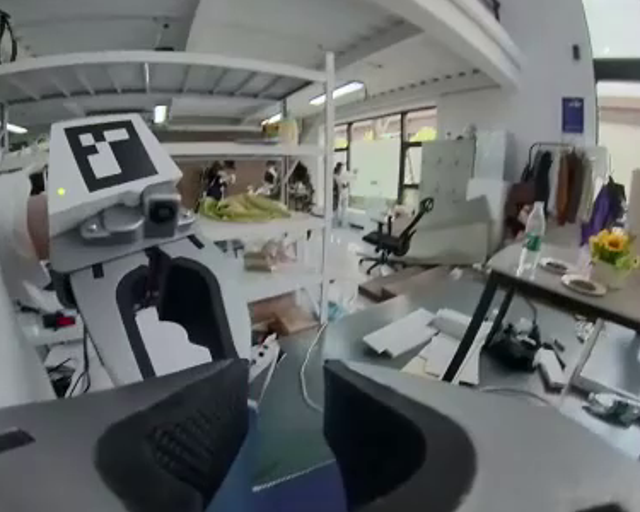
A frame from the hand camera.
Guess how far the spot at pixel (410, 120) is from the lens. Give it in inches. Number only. 173.7
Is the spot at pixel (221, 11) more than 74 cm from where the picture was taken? yes
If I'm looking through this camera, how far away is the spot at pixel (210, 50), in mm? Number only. 2339
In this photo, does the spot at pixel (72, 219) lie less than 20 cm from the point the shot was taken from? yes
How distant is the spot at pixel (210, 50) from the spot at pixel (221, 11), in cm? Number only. 81.4
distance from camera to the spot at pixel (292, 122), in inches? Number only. 53.8
